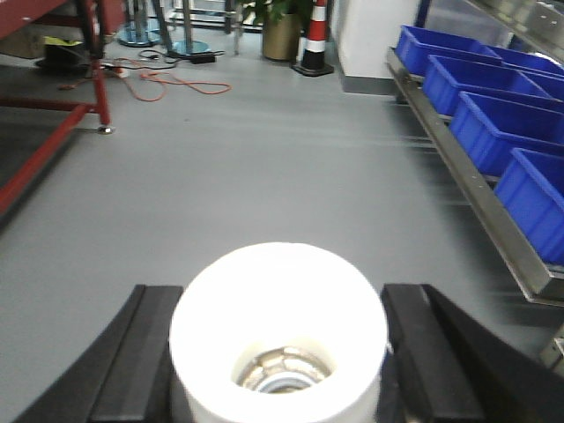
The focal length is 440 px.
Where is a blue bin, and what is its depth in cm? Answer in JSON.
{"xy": [530, 189], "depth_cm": 132.8}
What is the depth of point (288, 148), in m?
2.26
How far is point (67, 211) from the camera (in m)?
1.75
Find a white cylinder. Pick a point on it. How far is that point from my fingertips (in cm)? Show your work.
Where the fingertips would meet: pixel (282, 306), depth ≈ 12.0 cm
White cylinder: pixel (273, 295), depth ≈ 11.7 cm
Forward = object depth - fingertip depth = 11.7 - 12.0 = -0.3 cm
Right of the fingertips ≈ -0.2 cm
Down from the fingertips ≈ -0.4 cm
Straight-line distance = √(forward² + right² + down²) = √((-0.3)² + (-0.2)² + (-0.4)²) = 0.5 cm
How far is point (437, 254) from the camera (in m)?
1.70
